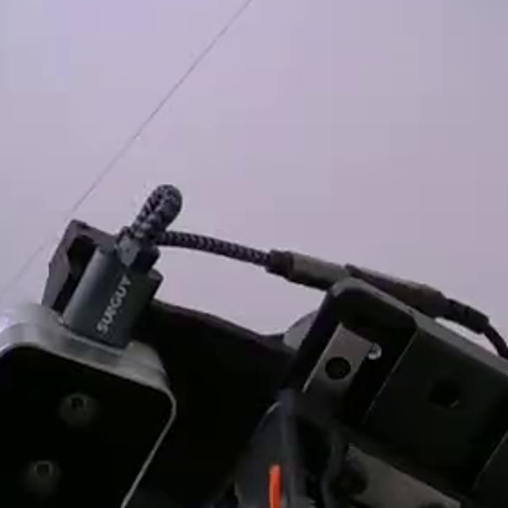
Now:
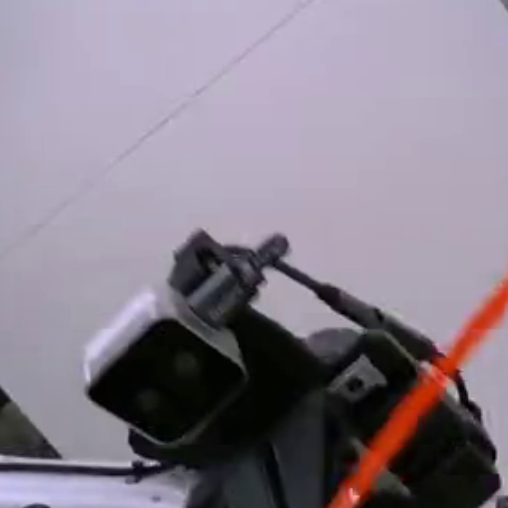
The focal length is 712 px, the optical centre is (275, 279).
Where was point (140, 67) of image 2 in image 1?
[88, 94]
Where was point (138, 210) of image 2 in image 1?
hidden
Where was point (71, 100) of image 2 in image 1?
[21, 142]
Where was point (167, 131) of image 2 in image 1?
[129, 156]
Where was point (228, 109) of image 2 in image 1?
[191, 120]
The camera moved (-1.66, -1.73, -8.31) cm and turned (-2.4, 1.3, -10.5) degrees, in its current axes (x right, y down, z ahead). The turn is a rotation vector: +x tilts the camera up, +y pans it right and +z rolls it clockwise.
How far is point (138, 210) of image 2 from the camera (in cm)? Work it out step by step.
Match in image 1: hidden, so can't triangulate
Depth by eye ≈ 85.3 cm
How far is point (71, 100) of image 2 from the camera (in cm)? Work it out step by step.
Match in image 1: (21, 142)
Lens distortion: small
Corrected for the turn = (21, 142) rotated by (2.4, -1.3, 10.5) degrees = (33, 63)
Parallax in x = 33 - 71 = -38 px
Pixels from centre = 33 - 275 = -242 px
Depth = (focal length · move right - pixels from centre · move ahead) / parallax = (712 · (-1.66) - (-242) · (-8.31)) / (-38) = (-1181.92 - 2011.02) / (-38) = -3192.94 / (-38) = 84.0 cm
